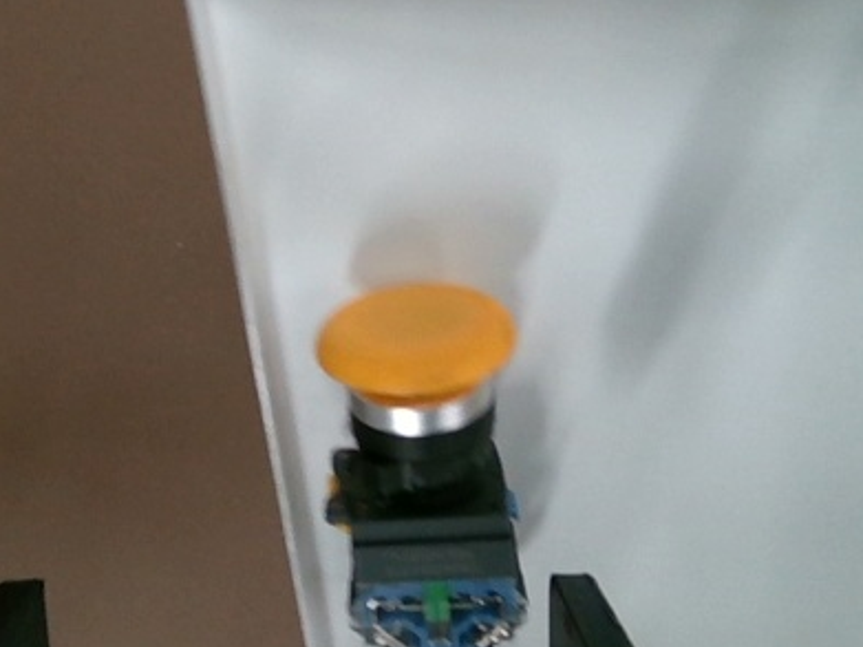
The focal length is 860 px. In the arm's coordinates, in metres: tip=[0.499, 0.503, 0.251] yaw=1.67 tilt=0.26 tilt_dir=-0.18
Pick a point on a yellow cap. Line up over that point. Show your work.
Yellow cap: at (422, 343)
Where the gripper would land: (316, 495)
Gap right in the picture ≈ 0.023 m
Gap up in the picture ≈ 0.043 m
Picture right, in the arm's axes = (cos(yaw), sin(yaw)) = (cos(1.67), sin(1.67)) = (-0.099, 0.995)
Picture up, in the arm's axes = (-sin(yaw), cos(yaw)) = (-0.995, -0.099)
Move = gap right × picture right + gap up × picture up = 0.023 × (-0.099, 0.995) + 0.043 × (-0.995, -0.099) = (-0.045, 0.019) m
Goal = tip + move = (0.499, 0.503) + (-0.045, 0.019) = (0.454, 0.522) m
Length of the move = √((-0.045)² + 0.019²) = 0.049 m
Lined up before moving (within 0.02 m)? 0.049 ≥ 0.02, so no
